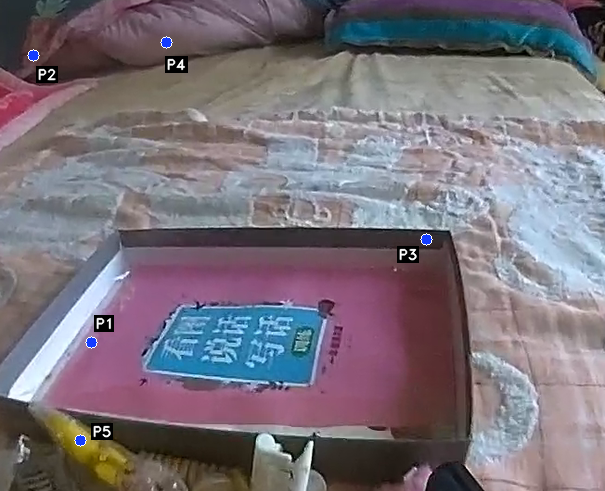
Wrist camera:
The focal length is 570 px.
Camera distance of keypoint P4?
1.362 metres
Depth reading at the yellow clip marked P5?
0.275 metres
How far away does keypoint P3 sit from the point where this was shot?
0.465 metres
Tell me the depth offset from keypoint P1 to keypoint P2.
0.910 metres
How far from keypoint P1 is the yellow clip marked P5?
0.157 metres
